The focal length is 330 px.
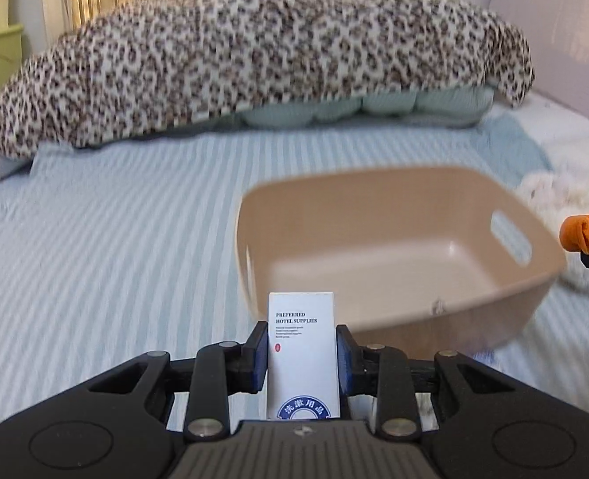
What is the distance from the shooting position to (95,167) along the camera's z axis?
2.112 ft

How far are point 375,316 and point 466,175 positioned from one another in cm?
20.9

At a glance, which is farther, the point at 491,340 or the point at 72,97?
the point at 72,97

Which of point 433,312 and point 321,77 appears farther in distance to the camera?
point 321,77

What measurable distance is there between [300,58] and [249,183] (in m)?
0.31

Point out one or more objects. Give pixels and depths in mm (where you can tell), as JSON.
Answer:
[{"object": "pale headboard panel", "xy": [578, 41]}, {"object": "tan plastic bin", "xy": [396, 232], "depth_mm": 411}, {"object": "leopard-print blanket", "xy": [259, 50], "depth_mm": 626}]

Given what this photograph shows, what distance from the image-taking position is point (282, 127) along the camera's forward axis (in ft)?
2.51

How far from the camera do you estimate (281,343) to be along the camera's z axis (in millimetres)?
128

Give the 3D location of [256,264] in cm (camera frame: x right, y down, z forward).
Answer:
(-4.1, 2.6, 35.1)

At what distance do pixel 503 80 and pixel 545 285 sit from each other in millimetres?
791

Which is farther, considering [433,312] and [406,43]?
[406,43]

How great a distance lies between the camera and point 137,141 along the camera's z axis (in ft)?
2.33

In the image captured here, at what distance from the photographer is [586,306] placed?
12.43 inches

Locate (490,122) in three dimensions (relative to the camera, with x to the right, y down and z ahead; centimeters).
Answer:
(53.3, -32.6, 75.0)

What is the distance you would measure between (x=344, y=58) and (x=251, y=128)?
0.893 ft

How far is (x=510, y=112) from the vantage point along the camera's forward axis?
73.1 centimetres

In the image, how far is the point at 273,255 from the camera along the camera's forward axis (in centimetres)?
39.2

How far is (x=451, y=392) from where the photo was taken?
0.07m
